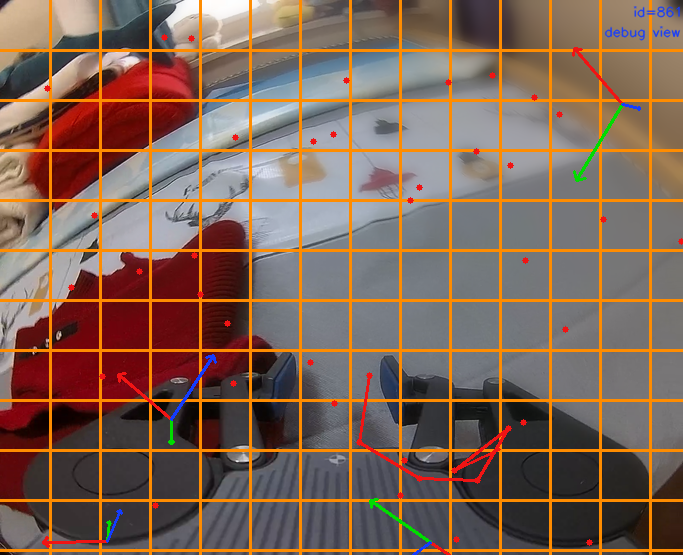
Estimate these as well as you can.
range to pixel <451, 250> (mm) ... 306
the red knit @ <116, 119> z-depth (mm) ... 599
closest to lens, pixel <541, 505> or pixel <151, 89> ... pixel <541, 505>
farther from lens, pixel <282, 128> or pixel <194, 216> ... pixel <282, 128>
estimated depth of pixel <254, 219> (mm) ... 400
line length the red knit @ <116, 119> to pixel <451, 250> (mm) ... 855
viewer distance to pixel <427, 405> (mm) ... 79
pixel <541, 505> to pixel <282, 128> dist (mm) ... 661
